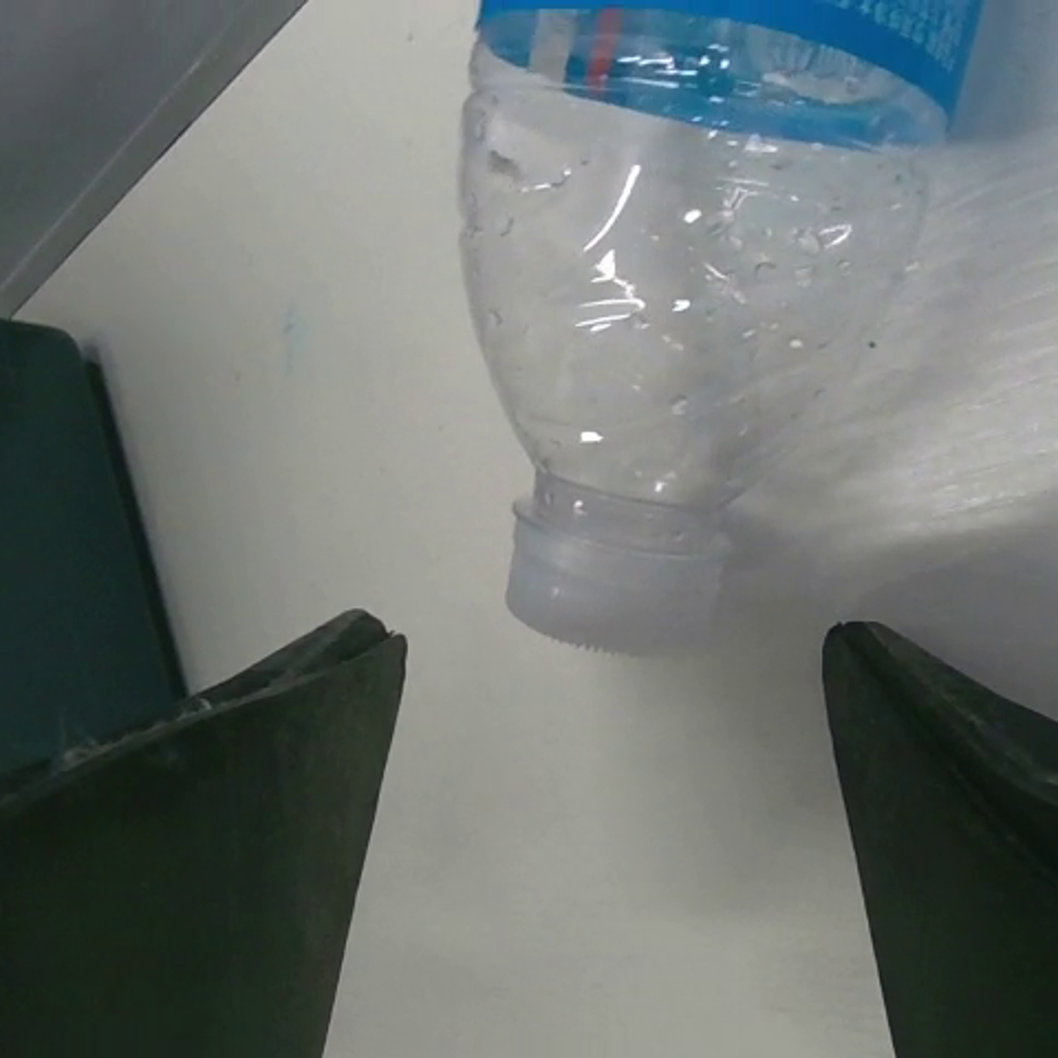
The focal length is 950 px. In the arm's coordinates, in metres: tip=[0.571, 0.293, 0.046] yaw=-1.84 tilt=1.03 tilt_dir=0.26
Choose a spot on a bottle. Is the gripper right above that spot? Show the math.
Bottle: at (699, 133)
Going straight down, the gripper lands at: (706, 623)
Offset right in the picture ≈ 0.031 m
Offset up in the picture ≈ 0.065 m
Picture right, in the arm's axes = (cos(yaw), sin(yaw)) = (cos(-1.84), sin(-1.84)) = (-0.266, -0.964)
Picture up, in the arm's axes = (-sin(yaw), cos(yaw)) = (0.964, -0.266)
Move = offset right × picture right + offset up × picture up = 0.031 × (-0.266, -0.964) + 0.065 × (0.964, -0.266) = (0.054, -0.047) m
New position = tip + move = (0.571, 0.293) + (0.054, -0.047) = (0.625, 0.246) m
Distance to move = √(0.054² + (-0.047)²) = 0.072 m
Lined up (within 0.02 m)? 0.072 ≥ 0.02, so no
